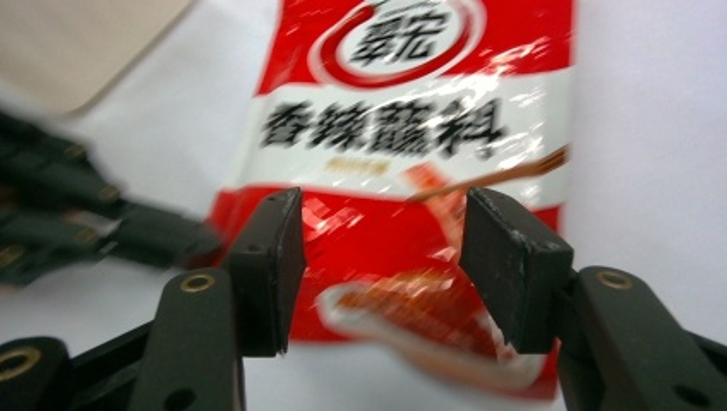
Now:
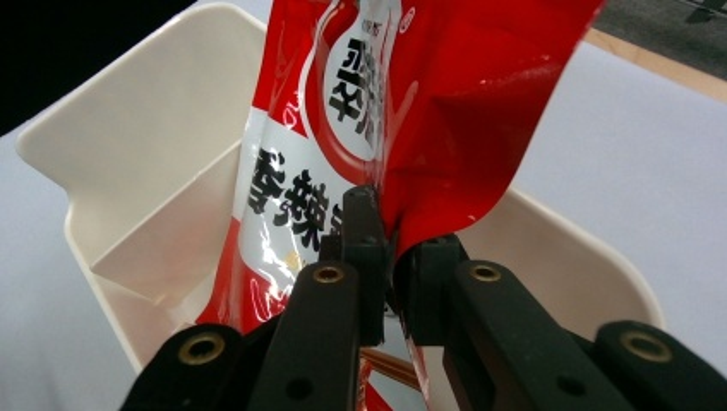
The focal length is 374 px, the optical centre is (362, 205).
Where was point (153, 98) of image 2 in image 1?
out of view
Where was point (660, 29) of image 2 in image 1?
out of view
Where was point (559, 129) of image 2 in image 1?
out of view
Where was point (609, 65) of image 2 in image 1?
out of view
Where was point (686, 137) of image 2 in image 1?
out of view
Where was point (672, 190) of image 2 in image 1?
out of view
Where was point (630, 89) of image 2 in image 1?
out of view
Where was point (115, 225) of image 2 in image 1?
out of view
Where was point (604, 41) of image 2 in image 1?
out of view
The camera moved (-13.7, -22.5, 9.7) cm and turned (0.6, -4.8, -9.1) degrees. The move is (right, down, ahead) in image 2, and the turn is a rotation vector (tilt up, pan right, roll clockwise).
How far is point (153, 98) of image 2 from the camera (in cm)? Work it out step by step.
Same point in image 1: out of view, so can't triangulate
Depth by eye ≈ 19.9 cm
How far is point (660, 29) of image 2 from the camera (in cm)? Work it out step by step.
Same point in image 1: out of view, so can't triangulate
Depth by eye ≈ 106.6 cm
